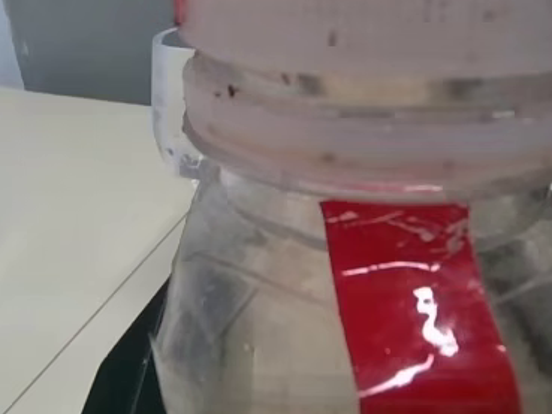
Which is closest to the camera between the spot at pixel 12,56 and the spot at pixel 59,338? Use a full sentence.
Between the spot at pixel 12,56 and the spot at pixel 59,338, the lens is nearest to the spot at pixel 59,338.

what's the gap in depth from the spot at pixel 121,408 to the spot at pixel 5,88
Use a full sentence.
From the camera, the spot at pixel 5,88 is more distant than the spot at pixel 121,408 by 26.5 inches.

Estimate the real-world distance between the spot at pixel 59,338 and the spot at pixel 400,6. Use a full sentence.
The distance separating the spot at pixel 59,338 and the spot at pixel 400,6 is roughly 13.3 inches.

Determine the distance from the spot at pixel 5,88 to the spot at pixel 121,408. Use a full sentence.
The estimated distance from the spot at pixel 121,408 to the spot at pixel 5,88 is 30.1 inches.

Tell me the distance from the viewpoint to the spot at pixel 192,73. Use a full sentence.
From where the picture was taken, the spot at pixel 192,73 is about 2.7 inches away.

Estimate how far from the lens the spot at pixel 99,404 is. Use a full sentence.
The estimated depth of the spot at pixel 99,404 from the camera is 2.6 inches.

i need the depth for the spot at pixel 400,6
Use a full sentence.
The z-distance from the camera to the spot at pixel 400,6 is 2.2 inches.

